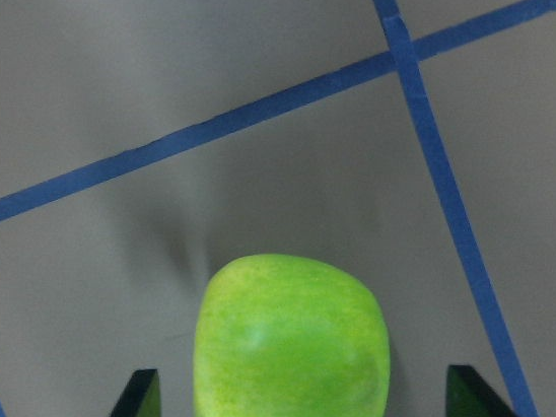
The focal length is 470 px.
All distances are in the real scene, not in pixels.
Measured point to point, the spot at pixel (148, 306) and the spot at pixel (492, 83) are 19.1 centimetres apart.
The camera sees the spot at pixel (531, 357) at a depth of 22.9 centimetres.
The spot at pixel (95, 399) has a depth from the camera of 22.3 centimetres.
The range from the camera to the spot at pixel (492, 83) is 22.0 centimetres.
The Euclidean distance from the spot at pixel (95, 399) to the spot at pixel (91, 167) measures 11.1 centimetres.
